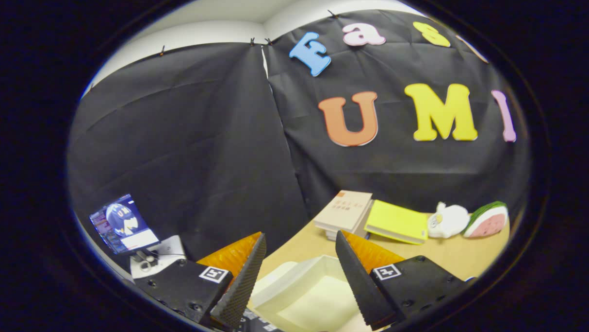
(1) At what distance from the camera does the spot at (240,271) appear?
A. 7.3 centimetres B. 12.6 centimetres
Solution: A
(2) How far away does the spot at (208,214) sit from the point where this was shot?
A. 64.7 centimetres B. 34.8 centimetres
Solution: A
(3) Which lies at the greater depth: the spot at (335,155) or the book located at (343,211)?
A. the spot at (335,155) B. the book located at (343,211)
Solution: A
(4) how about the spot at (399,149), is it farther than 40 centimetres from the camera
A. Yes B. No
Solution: A
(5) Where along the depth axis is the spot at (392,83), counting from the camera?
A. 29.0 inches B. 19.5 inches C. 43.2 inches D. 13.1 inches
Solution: B
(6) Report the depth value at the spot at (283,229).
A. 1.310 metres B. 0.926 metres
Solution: B
